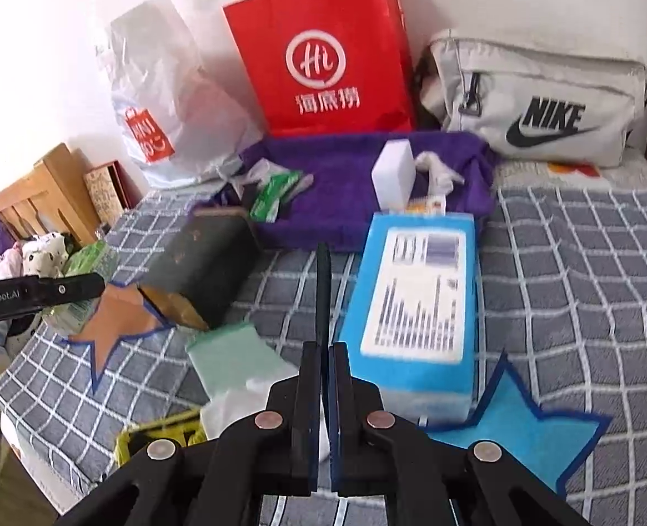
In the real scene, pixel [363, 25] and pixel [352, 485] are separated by 462 millimetres, point to point.
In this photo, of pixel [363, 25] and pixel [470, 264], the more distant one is pixel [363, 25].
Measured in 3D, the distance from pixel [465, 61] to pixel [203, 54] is 472 millimetres.
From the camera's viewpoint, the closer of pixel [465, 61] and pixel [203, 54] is pixel [465, 61].
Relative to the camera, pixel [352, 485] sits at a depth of 64 millimetres.
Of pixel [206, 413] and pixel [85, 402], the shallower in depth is pixel [206, 413].
